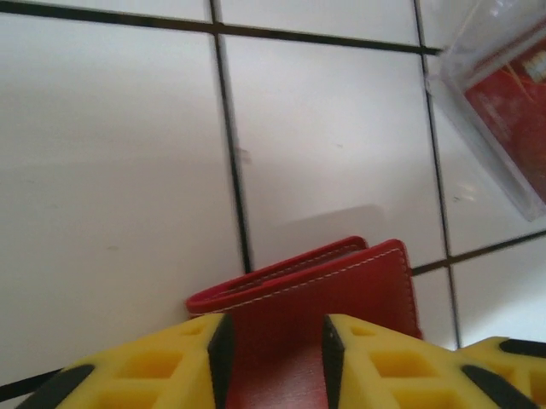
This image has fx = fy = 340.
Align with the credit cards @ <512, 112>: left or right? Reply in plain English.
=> Easy: right.
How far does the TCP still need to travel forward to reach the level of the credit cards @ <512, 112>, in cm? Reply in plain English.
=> 8.7 cm forward.
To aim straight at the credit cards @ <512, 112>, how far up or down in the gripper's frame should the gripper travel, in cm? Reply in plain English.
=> A correction of 4.3 cm up.
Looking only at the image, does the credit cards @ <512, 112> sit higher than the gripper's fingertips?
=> Yes.
